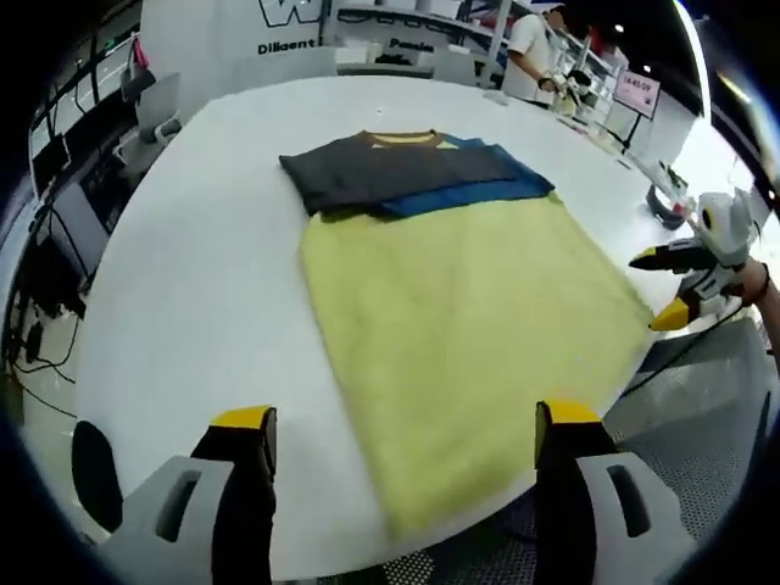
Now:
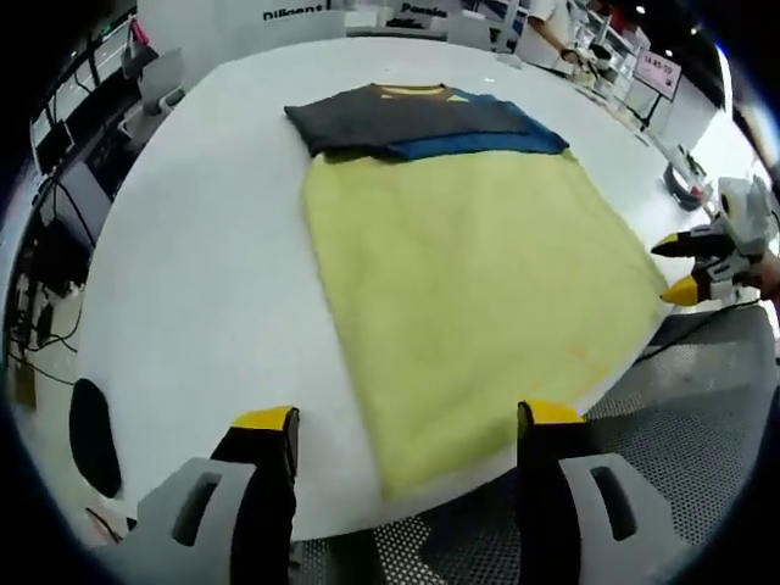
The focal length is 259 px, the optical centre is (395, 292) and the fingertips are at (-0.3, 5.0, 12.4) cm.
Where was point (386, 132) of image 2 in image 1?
[380, 188]
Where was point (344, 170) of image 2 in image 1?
[341, 228]
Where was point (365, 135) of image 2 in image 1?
[359, 192]
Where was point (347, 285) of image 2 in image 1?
[345, 340]
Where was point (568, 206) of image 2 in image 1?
[554, 249]
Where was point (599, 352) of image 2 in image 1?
[585, 387]
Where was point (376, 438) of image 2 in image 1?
[378, 473]
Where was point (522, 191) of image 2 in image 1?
[510, 243]
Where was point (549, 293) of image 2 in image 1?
[536, 339]
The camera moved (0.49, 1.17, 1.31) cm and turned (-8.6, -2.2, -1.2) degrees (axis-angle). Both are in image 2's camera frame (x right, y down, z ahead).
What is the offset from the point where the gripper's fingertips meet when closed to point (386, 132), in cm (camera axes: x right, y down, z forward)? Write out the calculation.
Match in image 1: (380, 188)
Lens distortion: too large to triangulate
Estimated depth ≈ 22.2 cm
Right of the camera ≈ -0.9 cm
Down from the camera ≈ -15.9 cm
From the fingertips = (right, down, depth) − fingertips = (-0.9, -15.9, 22.2) − (-0.3, 5.0, 12.4) = (-0.6, -20.9, 9.8) cm
Is that point where the fingertips would close? no
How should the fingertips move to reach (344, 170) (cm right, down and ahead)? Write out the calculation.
Match in image 1: (341, 228)
Lens distortion: too large to triangulate
Estimated depth ≈ 19.5 cm
Right of the camera ≈ -4.3 cm
Down from the camera ≈ -10.2 cm
From the fingertips = (right, down, depth) − fingertips = (-4.3, -10.2, 19.5) − (-0.3, 5.0, 12.4) = (-4.0, -15.2, 7.1) cm
Is that point where the fingertips would close? no
